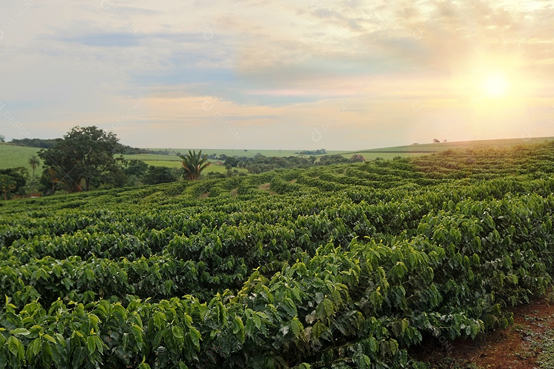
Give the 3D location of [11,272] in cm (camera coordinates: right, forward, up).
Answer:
(-437, 661, -144)

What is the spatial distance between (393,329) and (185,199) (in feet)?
87.5

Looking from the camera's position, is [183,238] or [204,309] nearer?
[204,309]

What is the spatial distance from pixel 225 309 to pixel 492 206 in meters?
5.67

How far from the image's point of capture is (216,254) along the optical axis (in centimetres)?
837

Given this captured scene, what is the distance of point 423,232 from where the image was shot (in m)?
6.63

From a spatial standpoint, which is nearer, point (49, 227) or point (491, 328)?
point (491, 328)

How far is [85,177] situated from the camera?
5982cm

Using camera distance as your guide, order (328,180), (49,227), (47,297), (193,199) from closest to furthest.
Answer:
(47,297) → (49,227) → (193,199) → (328,180)

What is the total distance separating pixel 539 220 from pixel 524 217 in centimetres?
77

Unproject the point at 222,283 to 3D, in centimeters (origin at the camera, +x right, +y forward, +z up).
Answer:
(-113, 826, -203)

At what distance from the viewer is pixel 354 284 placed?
15.7 ft

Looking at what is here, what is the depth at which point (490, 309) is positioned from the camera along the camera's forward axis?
18.9 feet

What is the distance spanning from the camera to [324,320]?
4.35m

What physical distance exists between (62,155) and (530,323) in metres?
65.2

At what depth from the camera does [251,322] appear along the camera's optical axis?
12.5 ft

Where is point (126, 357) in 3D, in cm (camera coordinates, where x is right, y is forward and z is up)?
(-134, 359, -154)

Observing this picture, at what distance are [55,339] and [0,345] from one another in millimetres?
384

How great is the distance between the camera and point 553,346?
5256 millimetres

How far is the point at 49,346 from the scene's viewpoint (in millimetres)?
3261

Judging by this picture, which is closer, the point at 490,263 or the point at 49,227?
the point at 490,263

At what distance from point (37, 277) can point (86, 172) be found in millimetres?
59211

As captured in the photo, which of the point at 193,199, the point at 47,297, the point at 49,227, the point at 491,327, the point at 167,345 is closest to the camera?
the point at 167,345
